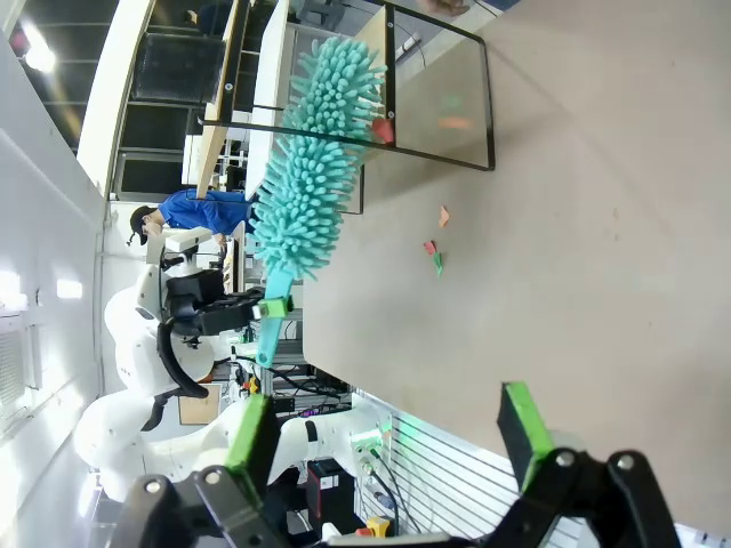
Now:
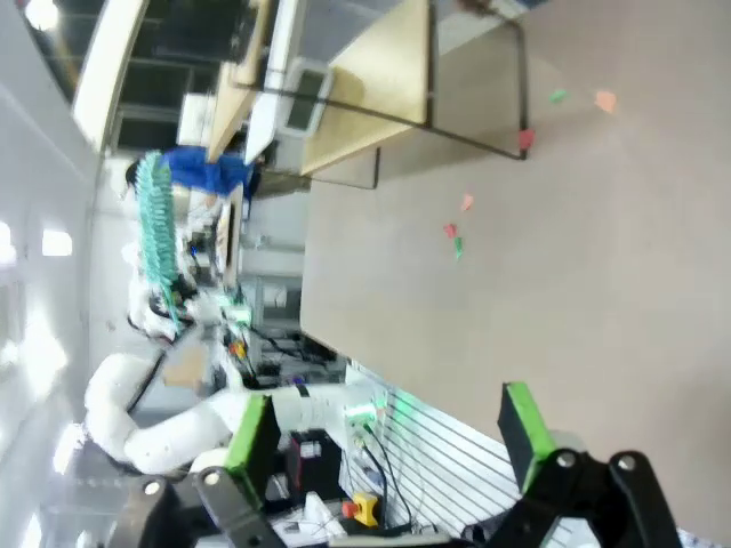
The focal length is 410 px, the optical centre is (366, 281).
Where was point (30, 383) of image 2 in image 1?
[48, 427]
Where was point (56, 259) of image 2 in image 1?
[68, 303]
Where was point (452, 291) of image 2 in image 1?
[438, 308]
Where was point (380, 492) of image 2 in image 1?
[392, 515]
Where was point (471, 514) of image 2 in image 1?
[479, 530]
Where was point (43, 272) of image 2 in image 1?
[56, 316]
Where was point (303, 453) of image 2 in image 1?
[322, 486]
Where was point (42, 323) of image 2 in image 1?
[56, 366]
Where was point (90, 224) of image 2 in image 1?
[100, 267]
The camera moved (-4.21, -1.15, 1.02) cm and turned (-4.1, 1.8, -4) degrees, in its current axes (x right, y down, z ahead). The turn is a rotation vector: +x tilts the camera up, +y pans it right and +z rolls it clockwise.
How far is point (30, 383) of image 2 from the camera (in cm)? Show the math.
Match in image 1: (48, 427)
Lens distortion: too large to triangulate
Depth ≈ 274.8 cm
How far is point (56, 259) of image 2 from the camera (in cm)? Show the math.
Match in image 1: (68, 303)
Lens distortion: too large to triangulate
Depth ≈ 345.6 cm
